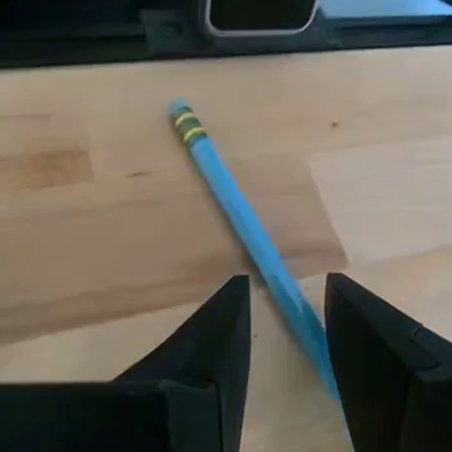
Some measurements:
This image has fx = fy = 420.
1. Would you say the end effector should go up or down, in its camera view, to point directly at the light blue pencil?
down
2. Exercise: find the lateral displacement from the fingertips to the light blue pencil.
right: 0.6cm
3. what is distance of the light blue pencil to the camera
11.6cm
